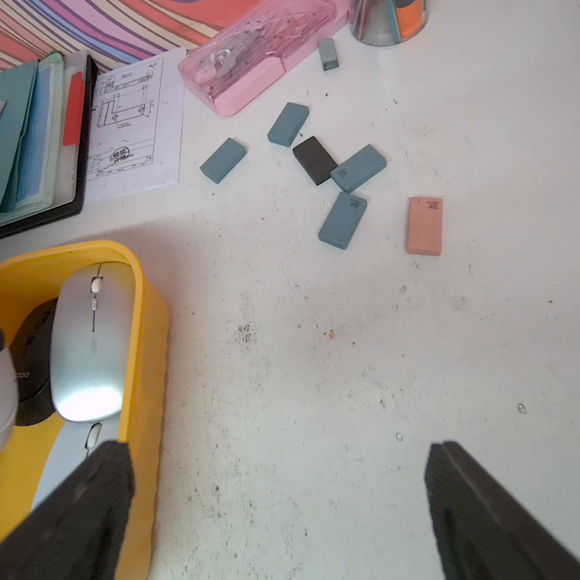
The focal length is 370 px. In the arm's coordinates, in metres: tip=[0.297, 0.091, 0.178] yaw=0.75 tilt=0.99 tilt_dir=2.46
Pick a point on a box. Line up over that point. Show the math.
Box: pixel (149, 360)
Spot straight below the gripper: (343, 469)
Gap right in the picture ~ -0.129 m
Gap up in the picture ~ 0.064 m
Picture right, in the arm's axes = (cos(yaw), sin(yaw)) = (cos(0.75), sin(0.75)) = (0.732, 0.682)
Picture up, in the arm's axes = (-sin(yaw), cos(yaw)) = (-0.682, 0.732)
Move = gap right * picture right + gap up * picture up = -0.129 * (0.732, 0.682) + 0.064 * (-0.682, 0.732) = (-0.138, -0.041) m
Target = tip + move = (0.297, 0.091) + (-0.138, -0.041) = (0.159, 0.050) m
Distance to move = sqrt((-0.138)**2 + (-0.041)**2) = 0.144 m
Lined up to begin with (within 0.02 m)? 0.144 >= 0.02, so no
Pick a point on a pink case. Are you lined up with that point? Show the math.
Pink case: pixel (256, 64)
Spot straight below the gripper: (343, 469)
Gap right in the picture ~ -0.070 m
Gap up in the picture ~ 0.380 m
Picture right, in the arm's axes = (cos(yaw), sin(yaw)) = (cos(0.75), sin(0.75)) = (0.732, 0.682)
Picture up, in the arm's axes = (-sin(yaw), cos(yaw)) = (-0.682, 0.732)
Move = gap right * picture right + gap up * picture up = -0.070 * (0.732, 0.682) + 0.380 * (-0.682, 0.732) = (-0.310, 0.230) m
Target = tip + move = (0.297, 0.091) + (-0.310, 0.230) = (-0.013, 0.321) m
Distance to move = sqrt((-0.310)**2 + 0.230**2) = 0.386 m
Lined up (within 0.02 m)? 0.386 >= 0.02, so no
